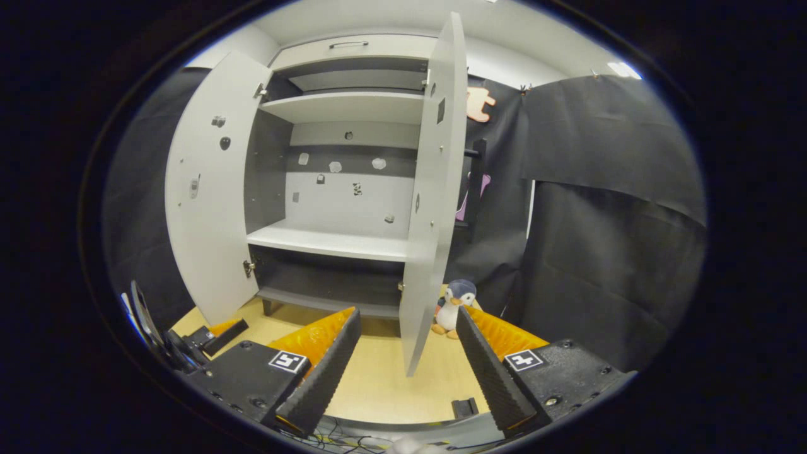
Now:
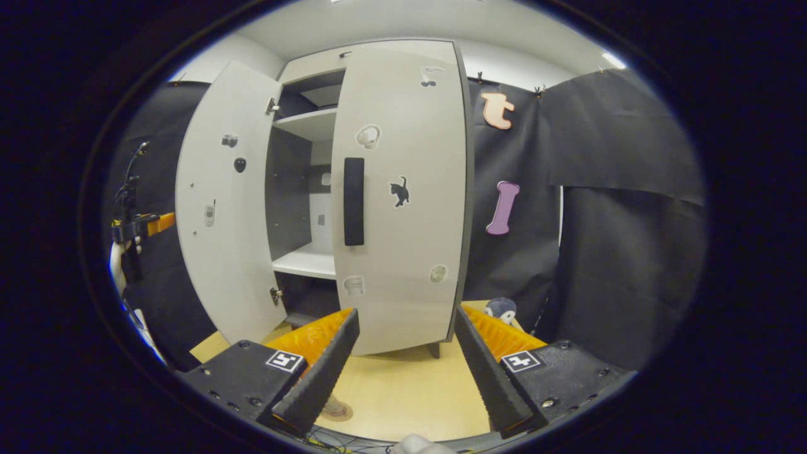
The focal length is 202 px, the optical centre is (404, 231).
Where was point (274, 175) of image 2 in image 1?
[255, 154]
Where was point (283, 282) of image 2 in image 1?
[256, 255]
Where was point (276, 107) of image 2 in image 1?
[264, 91]
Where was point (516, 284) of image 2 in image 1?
[482, 271]
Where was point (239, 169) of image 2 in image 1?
[224, 147]
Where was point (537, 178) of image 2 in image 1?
[510, 171]
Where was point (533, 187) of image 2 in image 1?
[505, 179]
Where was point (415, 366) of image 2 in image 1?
[379, 342]
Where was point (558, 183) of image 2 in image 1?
[531, 177]
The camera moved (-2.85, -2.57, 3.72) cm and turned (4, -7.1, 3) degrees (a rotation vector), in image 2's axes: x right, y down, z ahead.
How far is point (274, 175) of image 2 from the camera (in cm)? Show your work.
Match in image 1: (255, 154)
Lens distortion: too large to triangulate
Depth ≈ 46.3 cm
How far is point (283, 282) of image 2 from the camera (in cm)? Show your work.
Match in image 1: (256, 255)
Lens distortion: too large to triangulate
Depth ≈ 52.5 cm
